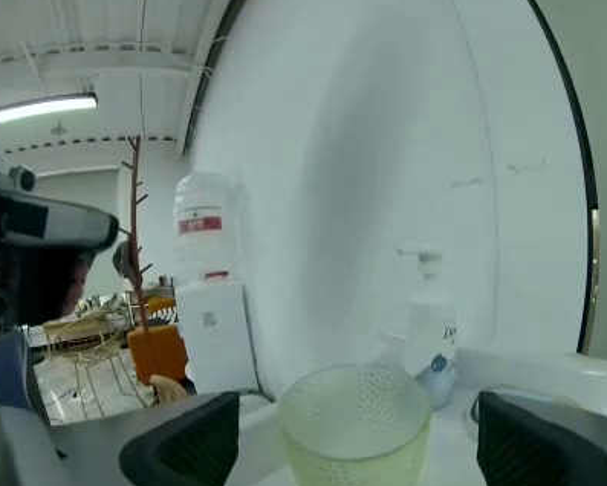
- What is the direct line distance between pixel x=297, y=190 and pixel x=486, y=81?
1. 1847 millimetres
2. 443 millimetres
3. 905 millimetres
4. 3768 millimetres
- 2
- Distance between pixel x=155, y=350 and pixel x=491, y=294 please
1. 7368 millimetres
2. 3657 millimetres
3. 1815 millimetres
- 3
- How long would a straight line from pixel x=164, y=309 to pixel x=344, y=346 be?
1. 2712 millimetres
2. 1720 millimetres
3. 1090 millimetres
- 1
